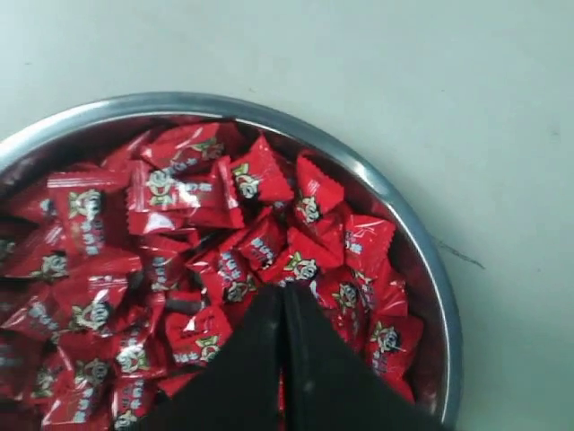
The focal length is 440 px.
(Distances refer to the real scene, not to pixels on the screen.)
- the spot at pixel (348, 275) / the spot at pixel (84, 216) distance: 4.7 inches
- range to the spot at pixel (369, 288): 8.1 inches
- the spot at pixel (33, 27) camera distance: 7.6 inches
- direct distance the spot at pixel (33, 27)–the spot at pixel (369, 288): 7.4 inches
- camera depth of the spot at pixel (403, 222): 7.1 inches
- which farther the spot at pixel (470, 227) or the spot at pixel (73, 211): The spot at pixel (470, 227)
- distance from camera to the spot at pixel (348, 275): 8.4 inches
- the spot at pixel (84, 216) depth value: 6.8 inches
